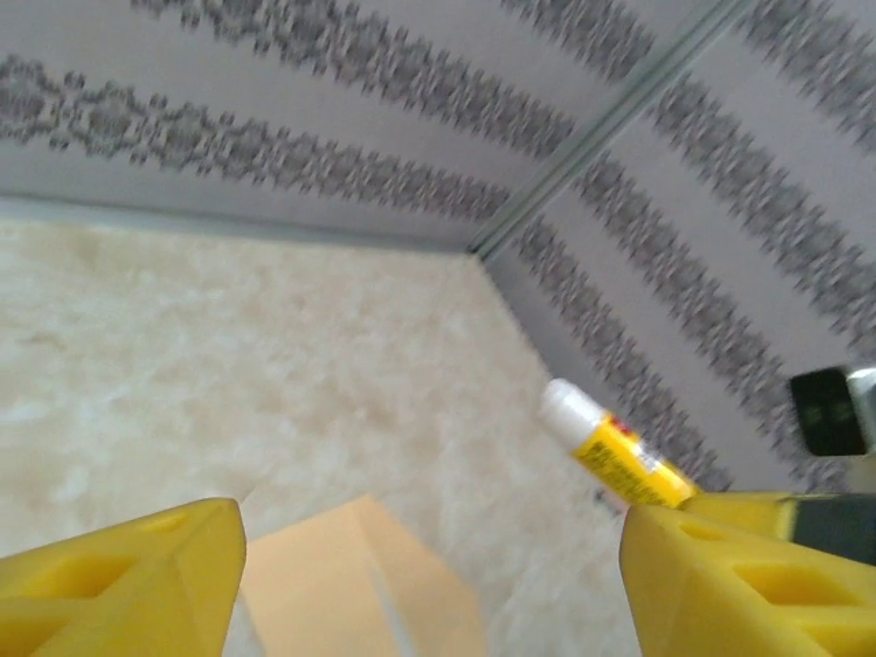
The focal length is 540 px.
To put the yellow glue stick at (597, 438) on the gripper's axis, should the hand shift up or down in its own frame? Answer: Down
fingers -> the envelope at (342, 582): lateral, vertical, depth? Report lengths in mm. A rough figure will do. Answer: 66 millimetres to the left, 268 millimetres down and 205 millimetres forward
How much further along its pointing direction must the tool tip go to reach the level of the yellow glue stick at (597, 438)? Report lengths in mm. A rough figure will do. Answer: Roughly 109 millimetres
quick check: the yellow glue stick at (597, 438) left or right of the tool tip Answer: Right
